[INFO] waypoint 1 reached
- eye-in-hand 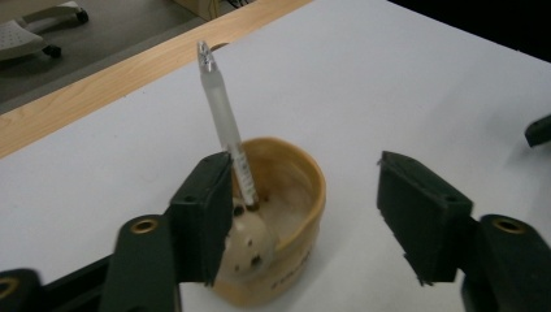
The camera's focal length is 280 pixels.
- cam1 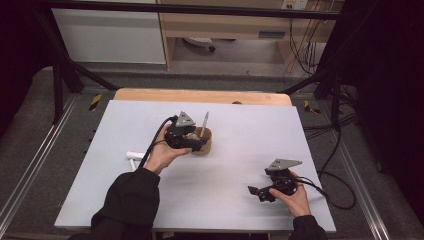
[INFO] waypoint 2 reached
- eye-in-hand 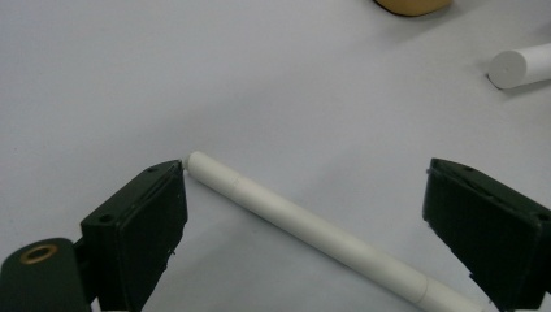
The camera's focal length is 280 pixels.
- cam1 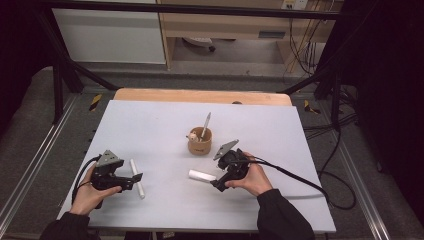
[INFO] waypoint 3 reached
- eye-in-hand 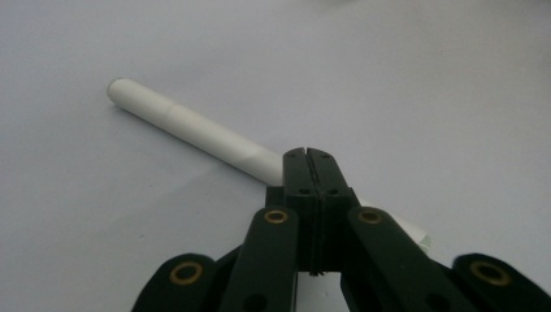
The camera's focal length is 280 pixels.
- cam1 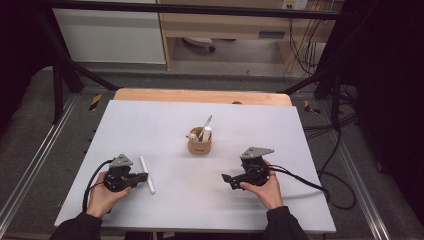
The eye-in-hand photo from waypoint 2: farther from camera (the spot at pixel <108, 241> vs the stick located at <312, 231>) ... stick located at <312, 231>
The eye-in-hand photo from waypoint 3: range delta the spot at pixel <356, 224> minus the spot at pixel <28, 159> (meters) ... -0.04
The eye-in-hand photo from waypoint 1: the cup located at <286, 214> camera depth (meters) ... 0.21
